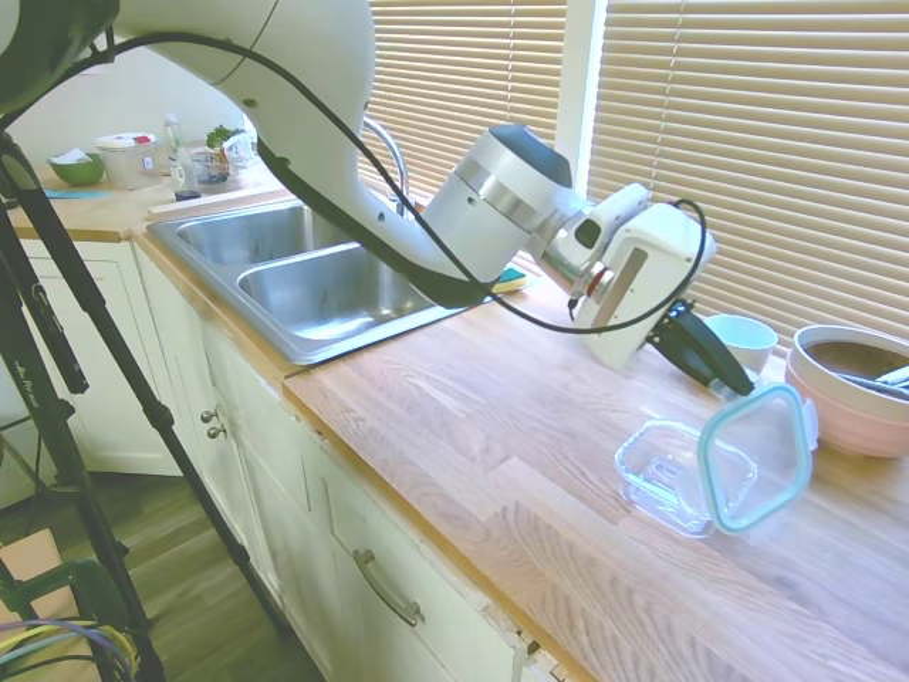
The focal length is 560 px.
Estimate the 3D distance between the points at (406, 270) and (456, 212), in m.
0.067
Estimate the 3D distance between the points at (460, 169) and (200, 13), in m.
0.239
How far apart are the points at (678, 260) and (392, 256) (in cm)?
23.7
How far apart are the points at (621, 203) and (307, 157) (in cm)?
26.6
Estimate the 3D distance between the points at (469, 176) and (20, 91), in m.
0.316
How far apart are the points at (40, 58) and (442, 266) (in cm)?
31.4
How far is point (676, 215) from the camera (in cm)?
46.7
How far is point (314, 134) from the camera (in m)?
0.367
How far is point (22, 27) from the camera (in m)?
0.216
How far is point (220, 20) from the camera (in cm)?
30.0
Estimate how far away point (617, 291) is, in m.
0.543
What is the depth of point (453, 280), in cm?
50.1
